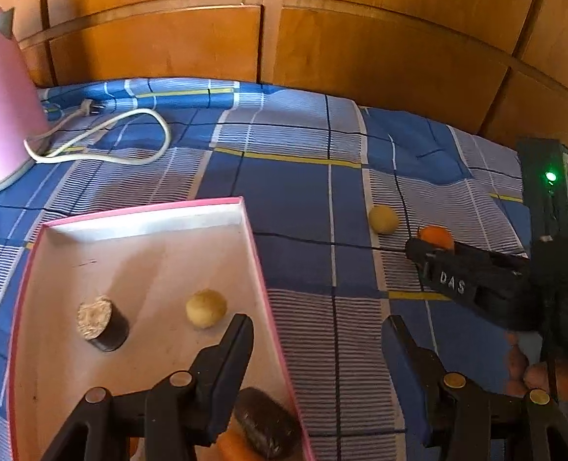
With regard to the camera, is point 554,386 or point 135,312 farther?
point 135,312

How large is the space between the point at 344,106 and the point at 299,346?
31.4cm

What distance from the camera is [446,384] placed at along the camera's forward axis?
0.222 ft

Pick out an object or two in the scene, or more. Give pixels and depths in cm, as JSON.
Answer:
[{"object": "checked blue cloth", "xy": [319, 175], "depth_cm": 31.3}, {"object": "pale yellow ball", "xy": [206, 308], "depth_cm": 18.3}, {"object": "pink-edged tray", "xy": [142, 238], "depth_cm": 23.5}]

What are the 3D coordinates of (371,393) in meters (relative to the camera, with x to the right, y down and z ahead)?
(0.055, 0.107, 0.172)

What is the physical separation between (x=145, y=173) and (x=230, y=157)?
9.4 cm

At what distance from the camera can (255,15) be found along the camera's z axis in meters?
0.333

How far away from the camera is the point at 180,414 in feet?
0.211

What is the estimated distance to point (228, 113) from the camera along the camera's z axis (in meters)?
0.362

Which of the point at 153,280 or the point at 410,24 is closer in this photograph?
the point at 153,280

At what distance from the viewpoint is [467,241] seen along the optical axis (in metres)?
0.270

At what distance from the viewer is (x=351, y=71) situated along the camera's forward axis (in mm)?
387

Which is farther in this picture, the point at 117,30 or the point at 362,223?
the point at 117,30

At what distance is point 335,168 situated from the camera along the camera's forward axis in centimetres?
32.0

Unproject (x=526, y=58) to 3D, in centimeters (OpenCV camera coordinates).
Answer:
(38.2, -29.1, 30.8)

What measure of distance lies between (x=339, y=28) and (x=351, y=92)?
0.342ft

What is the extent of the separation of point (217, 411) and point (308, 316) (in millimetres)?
142

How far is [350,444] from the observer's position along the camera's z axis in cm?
14.8
